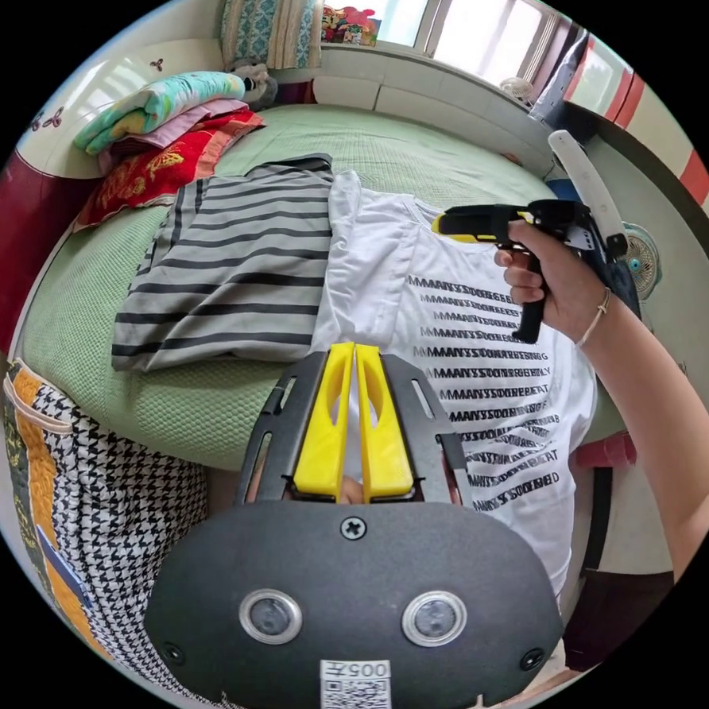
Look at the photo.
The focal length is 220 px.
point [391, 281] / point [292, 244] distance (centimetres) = 13.4
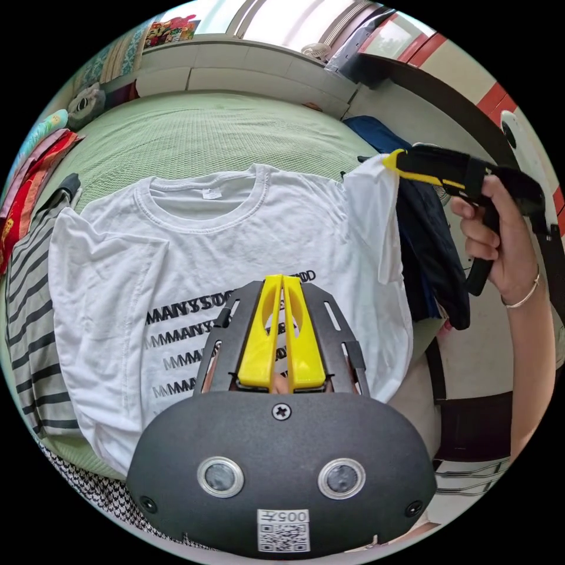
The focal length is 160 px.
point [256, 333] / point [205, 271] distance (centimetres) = 13.2
